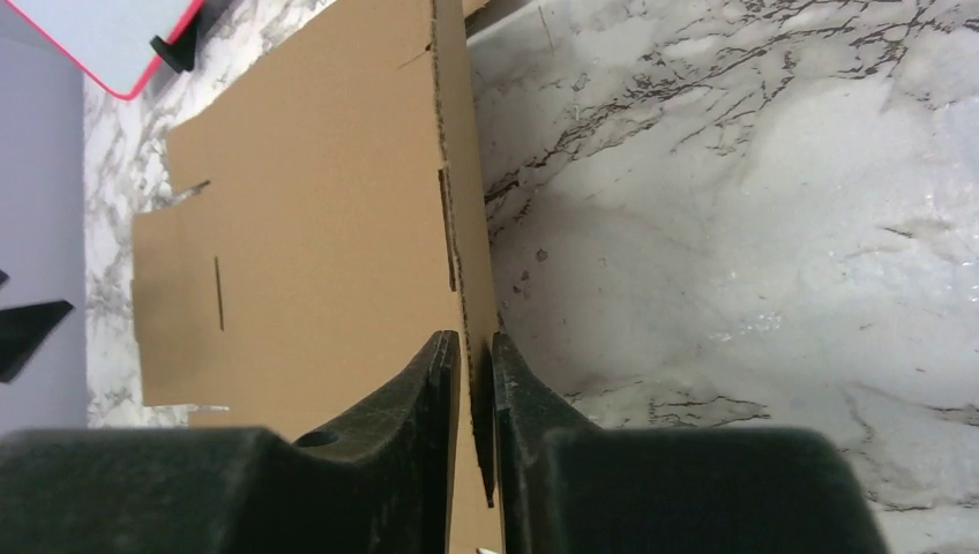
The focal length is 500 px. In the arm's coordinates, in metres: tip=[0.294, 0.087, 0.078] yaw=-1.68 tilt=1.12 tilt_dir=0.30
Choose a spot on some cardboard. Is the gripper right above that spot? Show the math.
Cardboard: at (307, 266)
Going straight down, the gripper lands at: (584, 338)
Gap right in the image: about -0.193 m
Gap up in the image: about 0.045 m
Image right, in the arm's axes = (cos(yaw), sin(yaw)) = (cos(-1.68), sin(-1.68)) = (-0.109, -0.994)
Image up, in the arm's axes = (-sin(yaw), cos(yaw)) = (0.994, -0.109)
Move = gap right * image right + gap up * image up = -0.193 * (-0.109, -0.994) + 0.045 * (0.994, -0.109) = (0.066, 0.187) m
Target = tip + move = (0.294, 0.087) + (0.066, 0.187) = (0.360, 0.274) m
Distance to move = sqrt(0.066^2 + 0.187^2) = 0.198 m
Lined up (within 0.02 m)? 0.198 >= 0.02, so no
